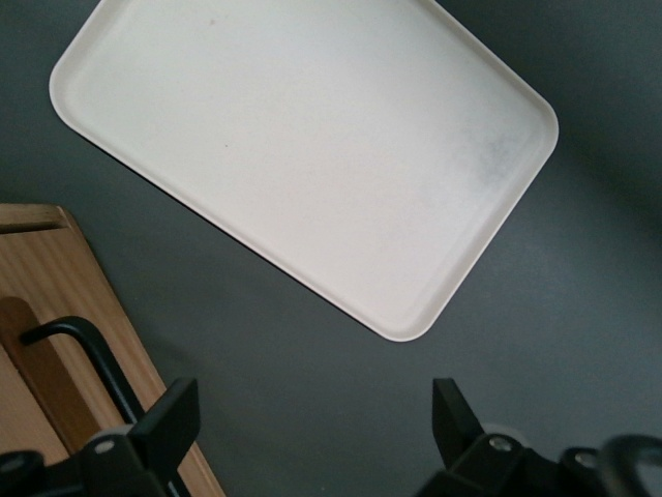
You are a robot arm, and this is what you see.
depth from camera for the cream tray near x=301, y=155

That's 0.360 metres.

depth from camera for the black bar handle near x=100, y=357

That's 0.229 metres.

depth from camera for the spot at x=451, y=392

That's 0.125 metres.

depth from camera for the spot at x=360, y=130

That's 0.366 metres.

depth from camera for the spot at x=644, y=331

That's 0.440 metres.

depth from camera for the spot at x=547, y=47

That's 0.384 metres.

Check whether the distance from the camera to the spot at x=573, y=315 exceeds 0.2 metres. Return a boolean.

True

